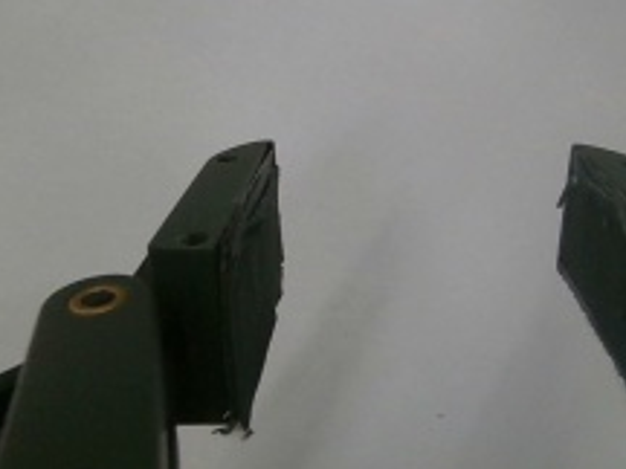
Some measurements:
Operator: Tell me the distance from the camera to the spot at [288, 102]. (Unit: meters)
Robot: 0.182 m
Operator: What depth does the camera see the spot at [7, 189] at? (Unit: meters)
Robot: 0.172 m
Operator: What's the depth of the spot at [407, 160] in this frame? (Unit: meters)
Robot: 0.178 m
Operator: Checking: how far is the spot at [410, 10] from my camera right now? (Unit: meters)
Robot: 0.194 m
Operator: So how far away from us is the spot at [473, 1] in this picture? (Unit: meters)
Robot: 0.196 m
